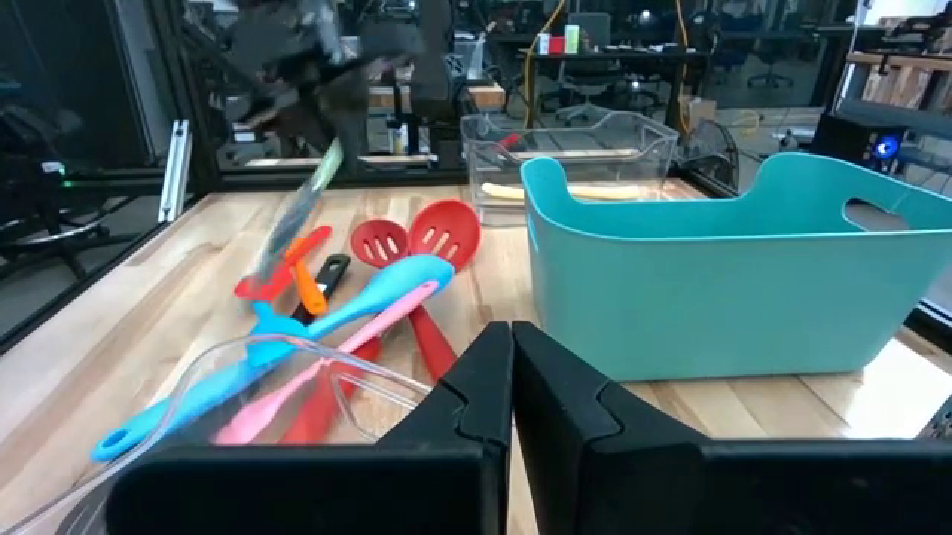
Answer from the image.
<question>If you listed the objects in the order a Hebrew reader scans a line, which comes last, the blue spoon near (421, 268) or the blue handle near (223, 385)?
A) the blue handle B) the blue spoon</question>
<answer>A) the blue handle</answer>
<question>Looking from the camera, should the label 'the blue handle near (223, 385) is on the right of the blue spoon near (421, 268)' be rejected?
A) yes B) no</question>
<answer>A) yes</answer>
